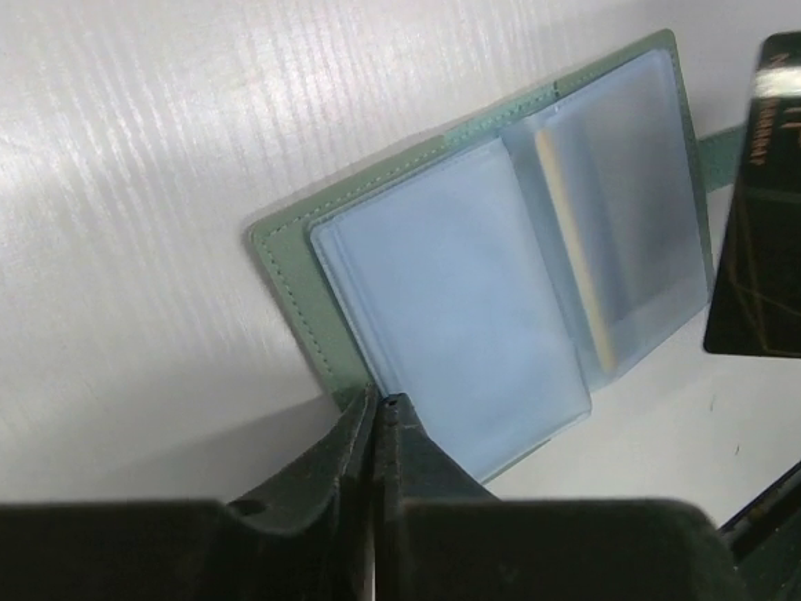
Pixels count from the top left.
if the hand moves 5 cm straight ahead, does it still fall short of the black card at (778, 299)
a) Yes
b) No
b
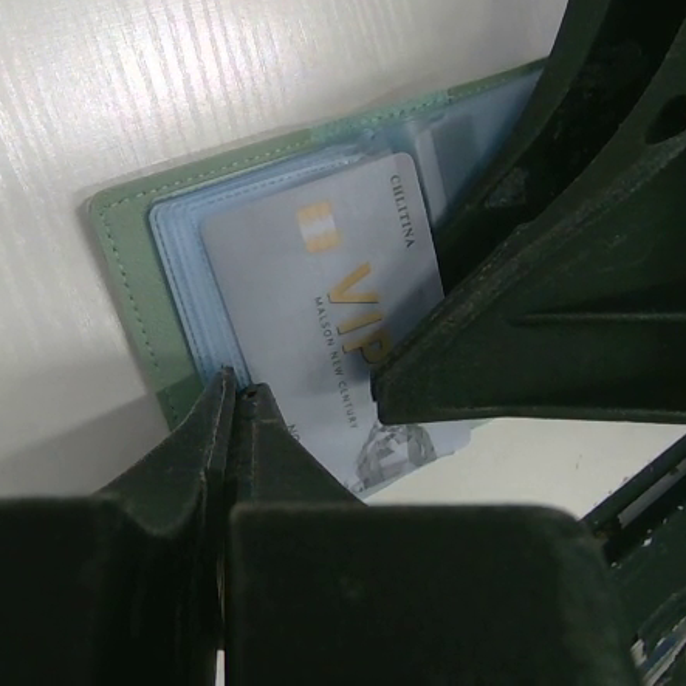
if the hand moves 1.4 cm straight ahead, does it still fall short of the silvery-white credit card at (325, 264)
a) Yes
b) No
a
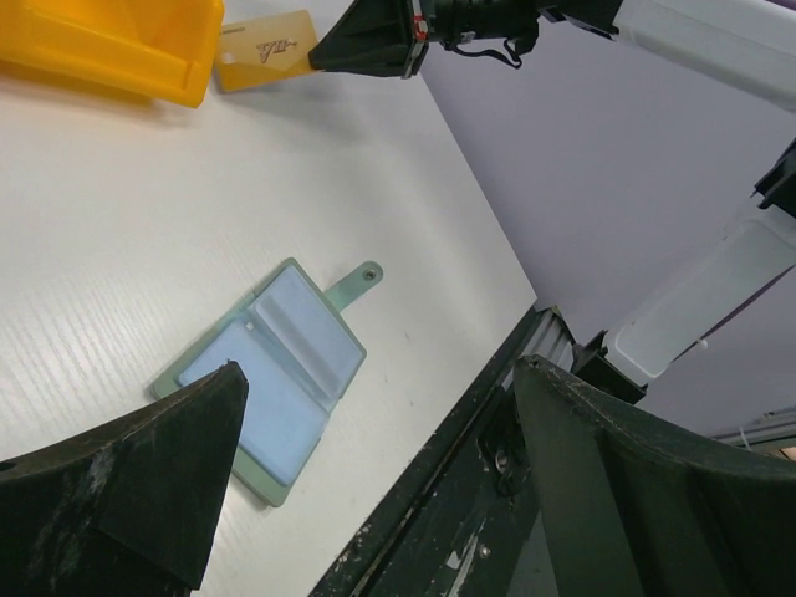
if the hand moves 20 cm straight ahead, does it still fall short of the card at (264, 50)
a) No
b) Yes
b
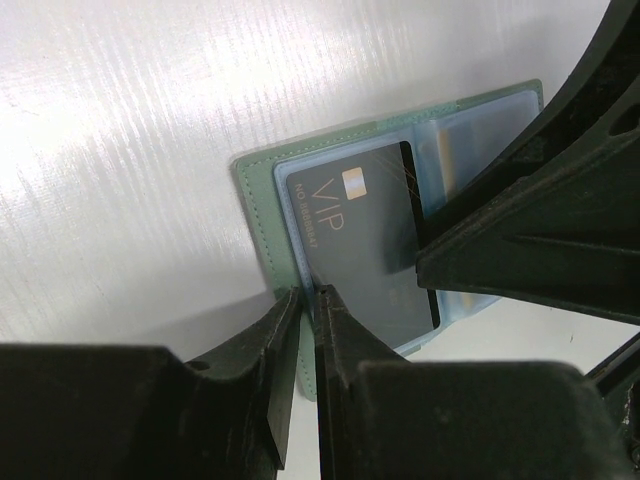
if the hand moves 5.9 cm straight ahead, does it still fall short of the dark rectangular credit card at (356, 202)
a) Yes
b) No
b
